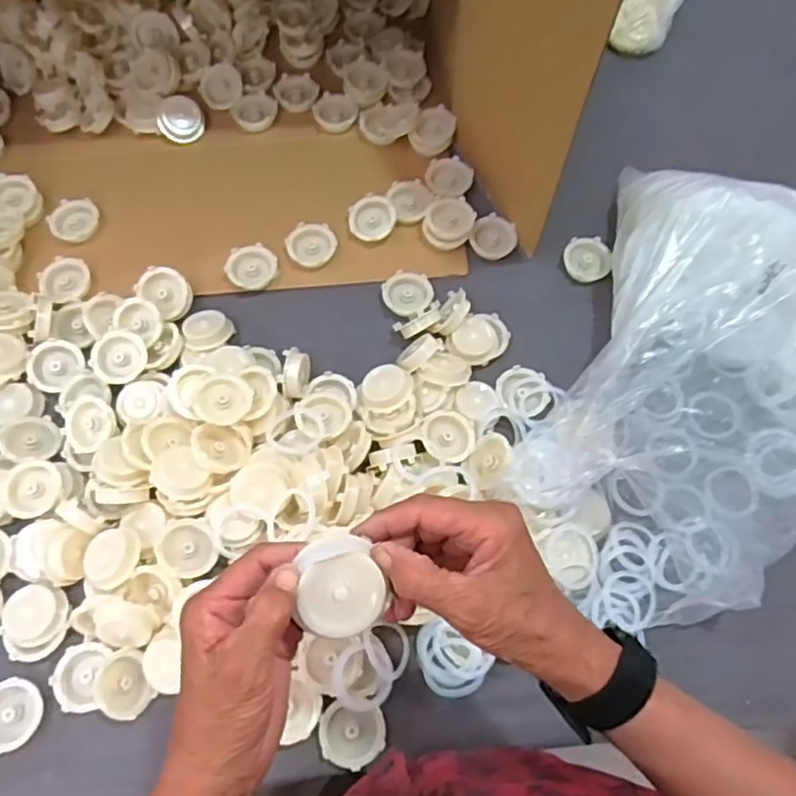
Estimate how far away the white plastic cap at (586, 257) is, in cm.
78.1
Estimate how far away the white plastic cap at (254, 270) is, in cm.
75.1
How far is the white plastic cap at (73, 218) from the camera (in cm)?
77.5
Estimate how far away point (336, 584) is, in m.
0.345
